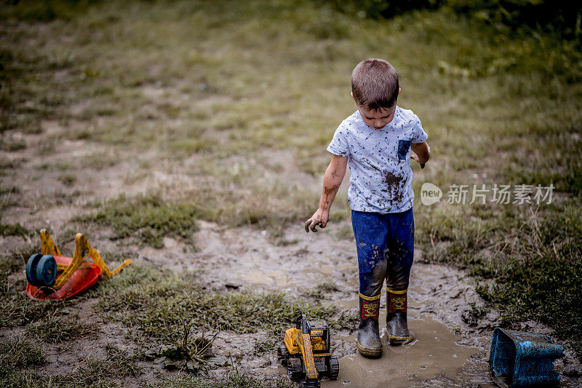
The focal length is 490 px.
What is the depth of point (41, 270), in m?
3.701
